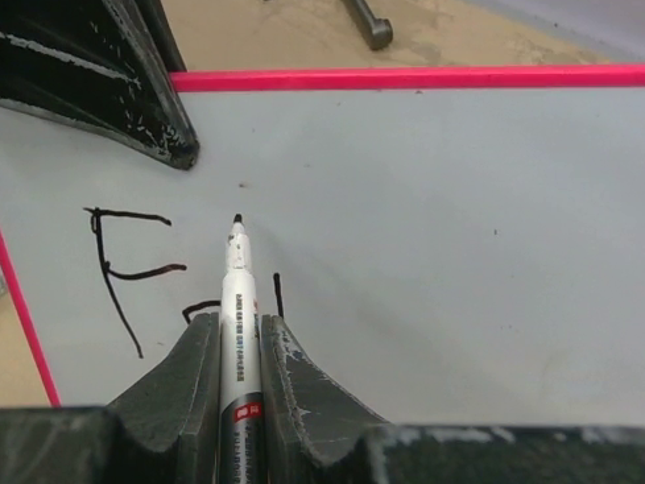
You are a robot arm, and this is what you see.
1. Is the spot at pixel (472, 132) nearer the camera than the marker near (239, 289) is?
no
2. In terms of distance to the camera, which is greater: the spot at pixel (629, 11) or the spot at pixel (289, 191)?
the spot at pixel (629, 11)
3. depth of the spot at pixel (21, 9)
16.2 centimetres
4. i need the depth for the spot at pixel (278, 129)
19.2 centimetres
